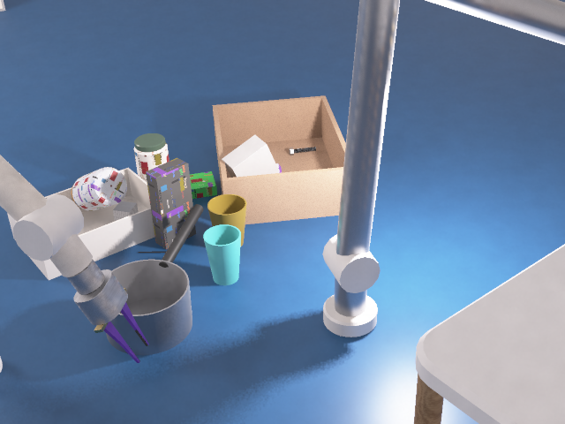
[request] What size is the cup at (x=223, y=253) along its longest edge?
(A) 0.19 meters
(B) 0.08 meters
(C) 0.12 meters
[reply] C
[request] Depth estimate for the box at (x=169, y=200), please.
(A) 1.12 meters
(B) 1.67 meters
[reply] B
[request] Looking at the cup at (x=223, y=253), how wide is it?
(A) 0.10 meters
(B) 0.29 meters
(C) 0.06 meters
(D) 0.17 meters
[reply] C
